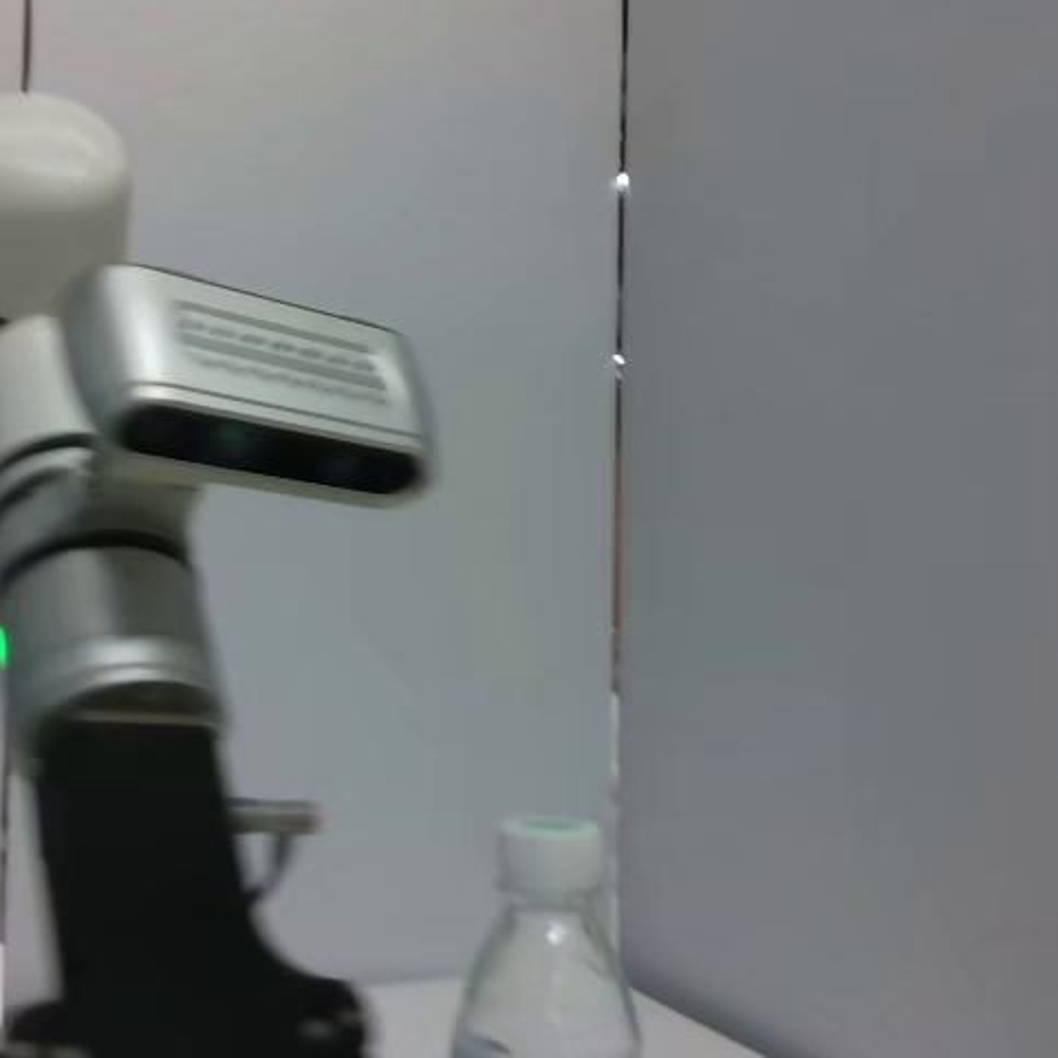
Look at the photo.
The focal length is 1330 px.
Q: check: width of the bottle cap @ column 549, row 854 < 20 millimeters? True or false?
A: False
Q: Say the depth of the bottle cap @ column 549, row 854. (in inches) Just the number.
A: 15.7
